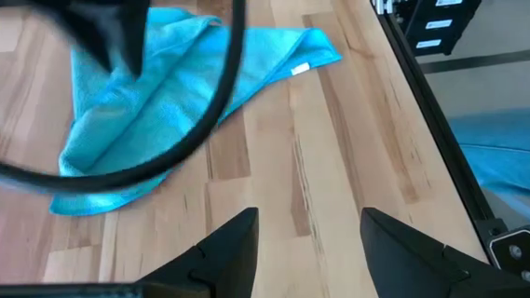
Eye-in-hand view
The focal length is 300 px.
the blue towel at (134, 115) left-right offset from the fingertips:
left by 17 cm
fingers-to-small white tag at (302, 68) vertical offset, gripper frame:
up by 5 cm
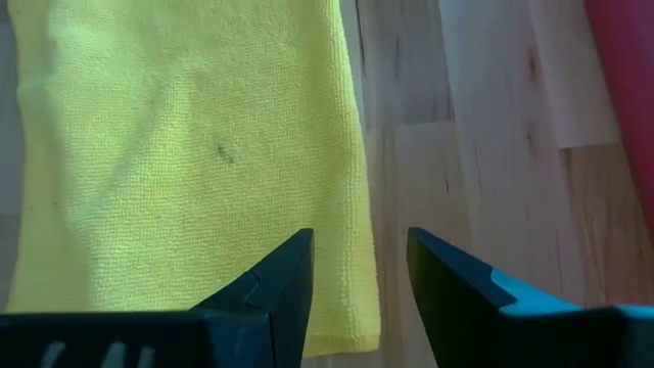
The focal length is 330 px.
the soft yellow microfiber cloth at (194, 151) left-right offset from the fingertips:
left by 8 cm
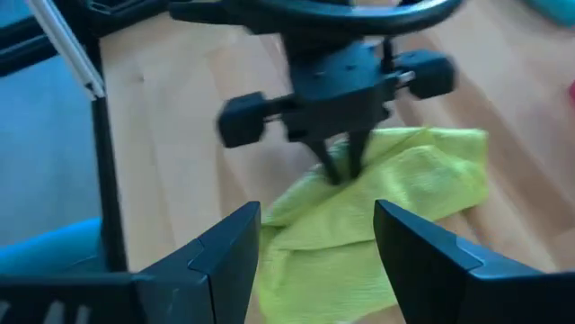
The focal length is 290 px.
the towel at (322, 284) left-right offset from the fingertips:
right by 2 cm
